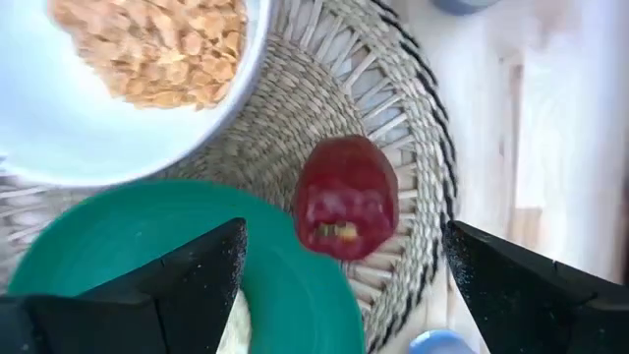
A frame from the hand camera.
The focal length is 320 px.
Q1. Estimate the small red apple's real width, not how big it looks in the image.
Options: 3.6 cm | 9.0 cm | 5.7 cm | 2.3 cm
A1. 5.7 cm

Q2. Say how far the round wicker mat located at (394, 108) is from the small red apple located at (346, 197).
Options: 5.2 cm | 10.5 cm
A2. 10.5 cm

